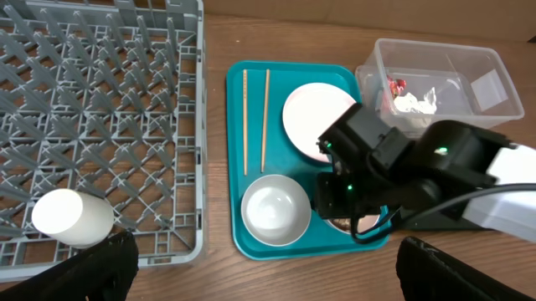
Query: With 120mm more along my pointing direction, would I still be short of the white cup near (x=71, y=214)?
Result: yes
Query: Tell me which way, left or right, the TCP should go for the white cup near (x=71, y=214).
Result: left
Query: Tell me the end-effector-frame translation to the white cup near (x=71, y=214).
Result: 245mm left; 146mm down; 195mm forward
